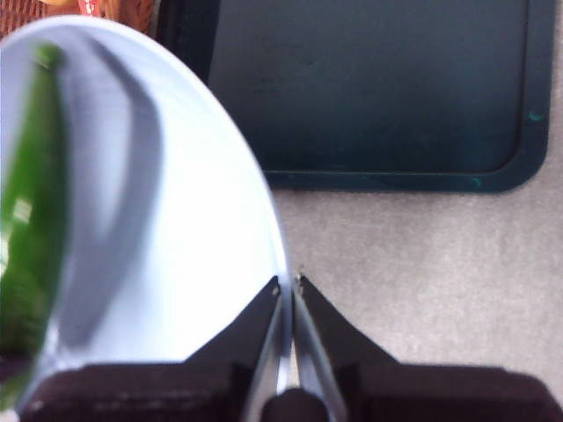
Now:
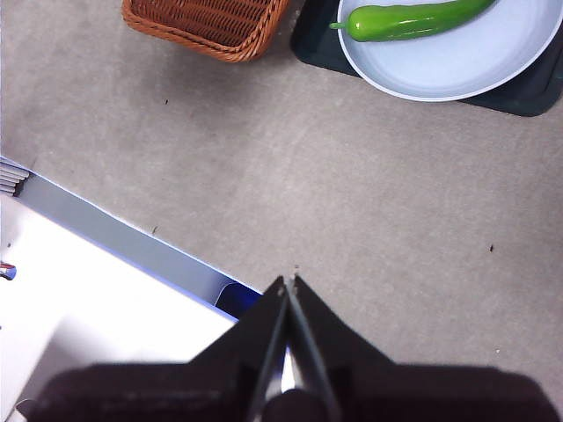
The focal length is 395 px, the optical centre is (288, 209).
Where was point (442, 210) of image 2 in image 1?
hidden
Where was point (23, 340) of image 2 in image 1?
out of view
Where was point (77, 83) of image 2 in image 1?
out of view
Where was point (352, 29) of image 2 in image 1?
hidden
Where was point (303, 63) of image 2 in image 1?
hidden
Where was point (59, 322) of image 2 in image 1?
out of view
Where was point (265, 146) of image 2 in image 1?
hidden
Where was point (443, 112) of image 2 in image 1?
[371, 215]
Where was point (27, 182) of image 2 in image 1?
out of view
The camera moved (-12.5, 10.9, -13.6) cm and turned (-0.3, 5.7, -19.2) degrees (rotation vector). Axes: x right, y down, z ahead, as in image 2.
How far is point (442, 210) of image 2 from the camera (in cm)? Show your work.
Match in image 1: hidden, so can't triangulate
Depth ≈ 36.3 cm
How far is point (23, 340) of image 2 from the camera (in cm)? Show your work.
Match in image 1: out of view, so can't triangulate
Depth ≈ 48.0 cm
